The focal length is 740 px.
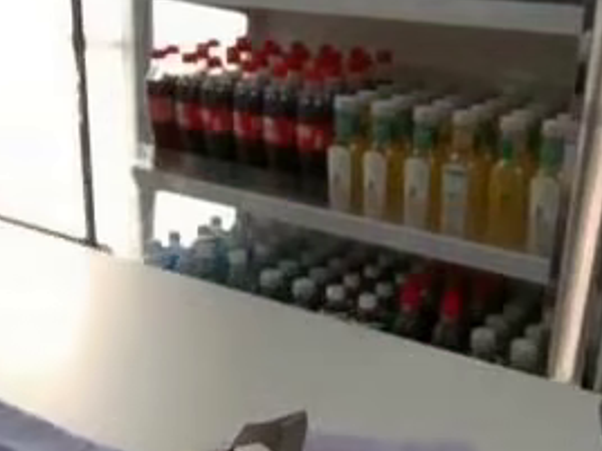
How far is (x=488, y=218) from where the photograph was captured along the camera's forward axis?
111.7cm

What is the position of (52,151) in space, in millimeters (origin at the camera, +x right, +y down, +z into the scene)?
(-817, -246, 2698)

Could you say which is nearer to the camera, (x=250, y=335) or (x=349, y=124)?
(x=250, y=335)

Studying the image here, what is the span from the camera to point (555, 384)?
545mm

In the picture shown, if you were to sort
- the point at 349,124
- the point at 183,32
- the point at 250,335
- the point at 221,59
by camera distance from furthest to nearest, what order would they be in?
the point at 183,32, the point at 221,59, the point at 349,124, the point at 250,335

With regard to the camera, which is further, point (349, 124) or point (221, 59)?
point (221, 59)

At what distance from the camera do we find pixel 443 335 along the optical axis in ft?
3.83

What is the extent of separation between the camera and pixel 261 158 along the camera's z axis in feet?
4.50

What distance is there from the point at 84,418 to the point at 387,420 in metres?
0.20

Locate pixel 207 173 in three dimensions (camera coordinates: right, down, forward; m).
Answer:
(-0.166, -0.095, 1.439)

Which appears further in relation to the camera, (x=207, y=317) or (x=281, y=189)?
(x=281, y=189)

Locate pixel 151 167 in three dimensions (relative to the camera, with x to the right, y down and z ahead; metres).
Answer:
(-0.281, -0.112, 1.524)

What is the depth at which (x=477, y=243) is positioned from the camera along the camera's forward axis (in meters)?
1.12

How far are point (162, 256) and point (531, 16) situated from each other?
2.903 ft

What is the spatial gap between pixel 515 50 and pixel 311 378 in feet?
3.15

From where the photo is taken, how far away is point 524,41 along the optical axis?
1313 mm

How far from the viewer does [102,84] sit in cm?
246.5

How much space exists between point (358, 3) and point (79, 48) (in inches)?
21.62

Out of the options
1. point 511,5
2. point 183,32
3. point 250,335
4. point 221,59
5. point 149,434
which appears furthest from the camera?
point 183,32

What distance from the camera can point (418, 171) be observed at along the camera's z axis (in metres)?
1.16

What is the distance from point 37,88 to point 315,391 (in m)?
2.37

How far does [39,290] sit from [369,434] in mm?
384

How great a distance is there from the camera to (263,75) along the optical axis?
1.37 metres
